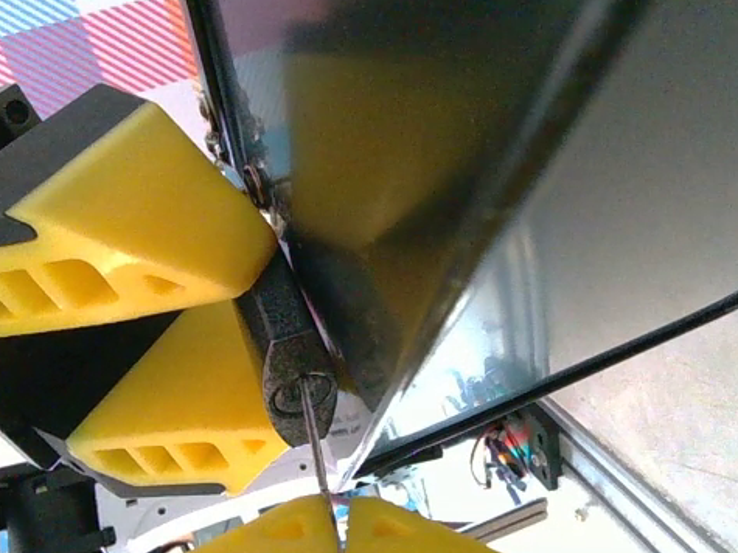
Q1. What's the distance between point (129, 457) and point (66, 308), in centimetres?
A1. About 5.5 centimetres, straight-line.

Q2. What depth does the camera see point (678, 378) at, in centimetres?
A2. Point (678, 378) sits about 30.6 centimetres away.

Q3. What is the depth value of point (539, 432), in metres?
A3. Roughly 0.472 metres.

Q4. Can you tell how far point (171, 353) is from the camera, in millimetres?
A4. 151 millimetres from the camera.

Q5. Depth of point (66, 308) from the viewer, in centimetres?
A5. Looks like 10.6 centimetres.

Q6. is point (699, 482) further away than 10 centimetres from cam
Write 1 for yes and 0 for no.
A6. 1

